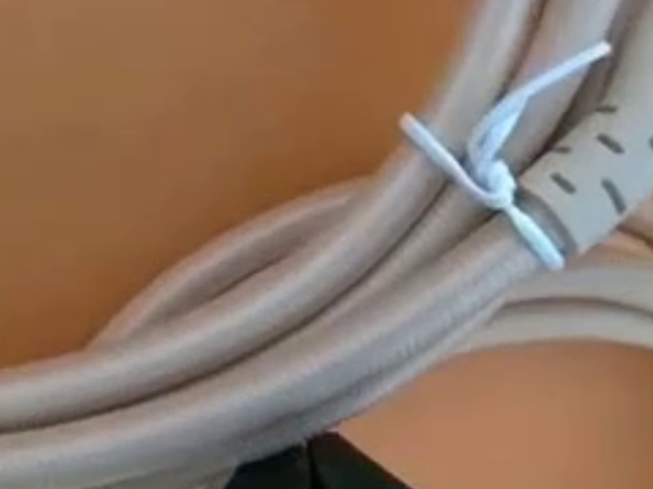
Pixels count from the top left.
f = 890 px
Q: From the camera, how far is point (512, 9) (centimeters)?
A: Its depth is about 9 centimeters.
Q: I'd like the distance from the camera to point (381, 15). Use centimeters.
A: That's 13 centimeters.
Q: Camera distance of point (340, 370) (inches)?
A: The depth is 4 inches.
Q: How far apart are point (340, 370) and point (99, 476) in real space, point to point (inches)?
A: ~1 inch
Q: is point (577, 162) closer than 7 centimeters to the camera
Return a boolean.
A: False
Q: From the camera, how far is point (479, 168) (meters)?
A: It's 0.09 meters away.
